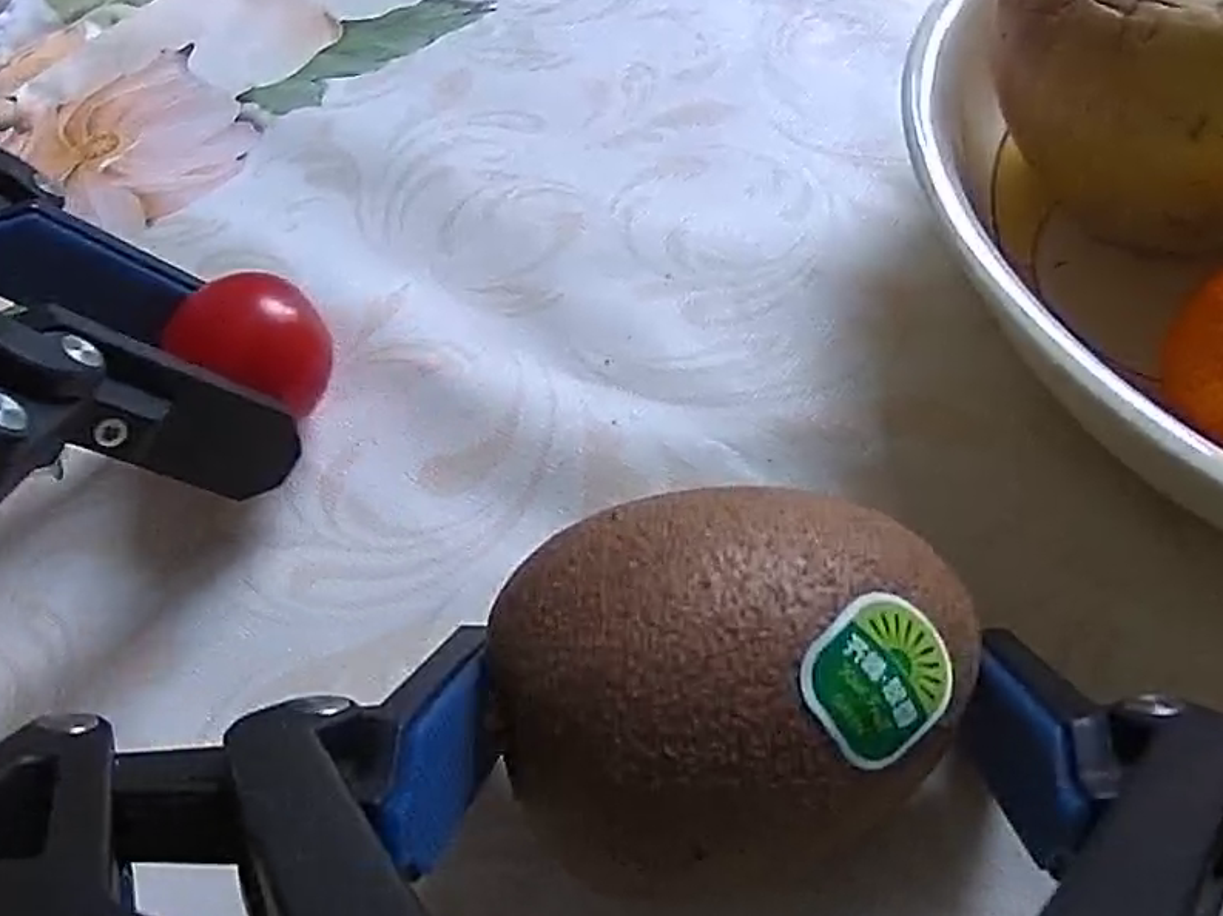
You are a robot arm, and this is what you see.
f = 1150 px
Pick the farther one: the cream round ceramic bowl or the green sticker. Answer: The cream round ceramic bowl.
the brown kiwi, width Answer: Roughly 2.0 inches.
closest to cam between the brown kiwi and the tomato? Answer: The brown kiwi.
